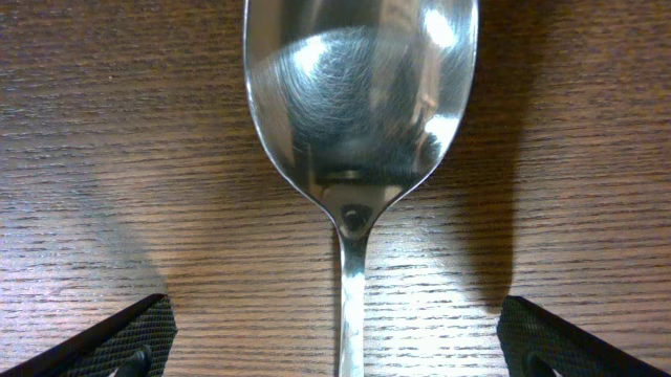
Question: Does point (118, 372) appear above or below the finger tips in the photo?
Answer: below

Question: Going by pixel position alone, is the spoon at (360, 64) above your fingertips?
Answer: yes

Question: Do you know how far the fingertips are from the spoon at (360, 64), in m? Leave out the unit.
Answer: 0.066

